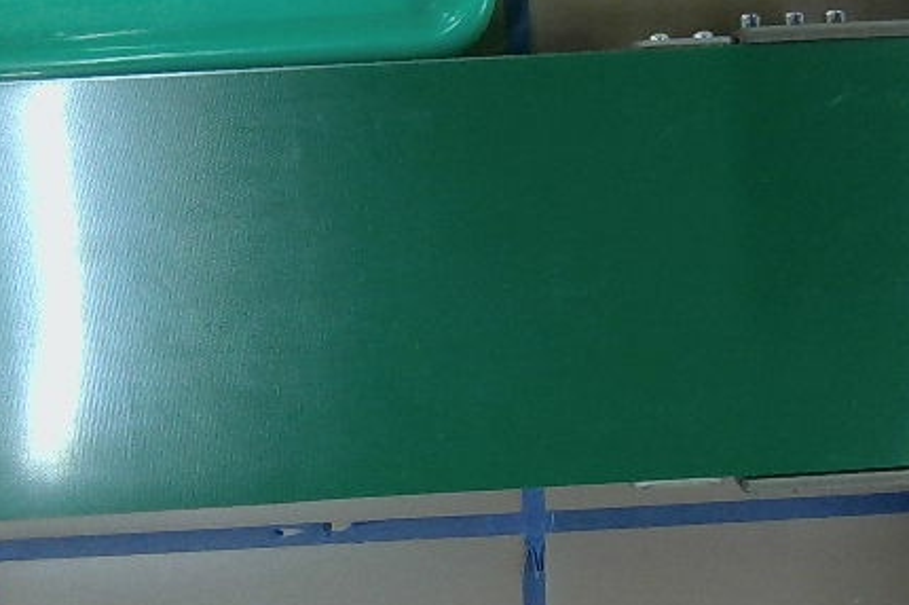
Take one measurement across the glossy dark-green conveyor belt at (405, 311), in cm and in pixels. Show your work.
Actual size ≈ 14.7 cm
Endpoints: (393, 65), (415, 491)
Size in the image = √((415 - 393)² + (491 - 65)²) = 427 px
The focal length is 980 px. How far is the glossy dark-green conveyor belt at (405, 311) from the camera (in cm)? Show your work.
Depth = focal length · actual size / size in the image = 980 · 14.7 / 427 = 33.7 cm
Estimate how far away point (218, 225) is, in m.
0.33
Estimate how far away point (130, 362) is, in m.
0.34
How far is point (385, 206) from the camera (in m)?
0.33
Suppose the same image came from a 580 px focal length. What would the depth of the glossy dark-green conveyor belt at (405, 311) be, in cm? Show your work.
Depth = focal length · actual size / size in the image = 580 · 14.7 / 427 = 20.0 cm
